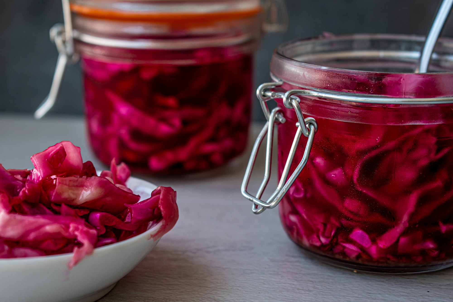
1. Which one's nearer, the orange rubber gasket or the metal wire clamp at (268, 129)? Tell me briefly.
Going with the metal wire clamp.
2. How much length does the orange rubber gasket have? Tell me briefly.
Somewhere around 4.0 in.
